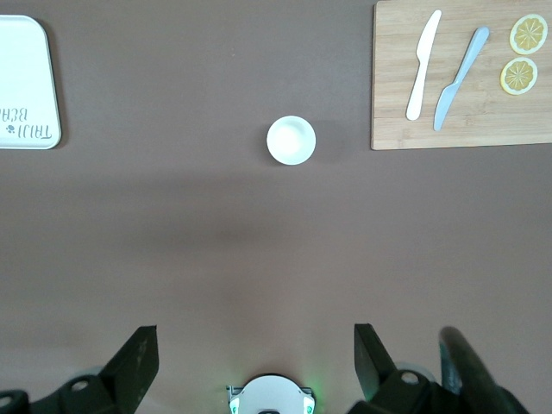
Input: Work out how far the surface at 31,326 is from the camera's viewpoint. (in cm) Digits only.
Output: 71.5
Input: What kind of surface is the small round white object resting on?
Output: A plain grey-brown surface
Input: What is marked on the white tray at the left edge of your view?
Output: Dark lettering and a small paw print
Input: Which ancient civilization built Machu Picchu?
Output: The Inca
Input: What's the depth to the wooden cutting board near 388,130 in cm? Digits only.
Output: 58.8
Input: I'd like to know the distance between the surface at 137,23 and the wooden cutting board near 388,130. (in cm) Digits only.
Output: 47.0
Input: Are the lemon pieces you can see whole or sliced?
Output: Sliced
